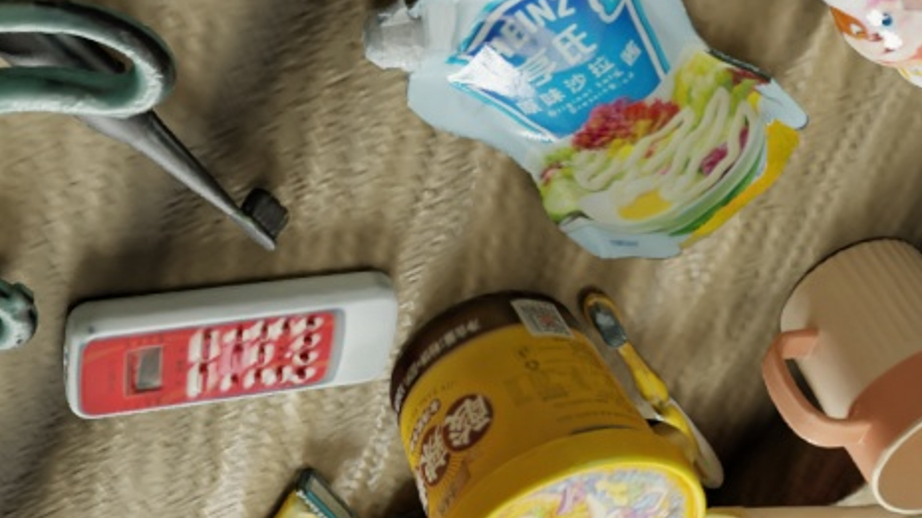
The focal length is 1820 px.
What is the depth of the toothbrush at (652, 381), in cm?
88.1
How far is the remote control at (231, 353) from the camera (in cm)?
74.0
